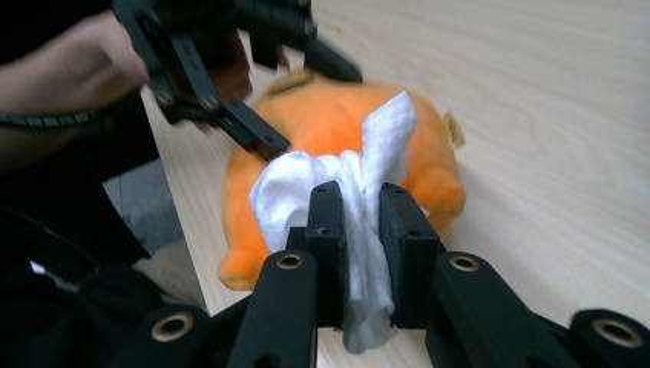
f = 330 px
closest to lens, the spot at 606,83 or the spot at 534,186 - The spot at 534,186
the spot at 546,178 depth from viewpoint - 19.9cm
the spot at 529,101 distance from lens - 24.3cm
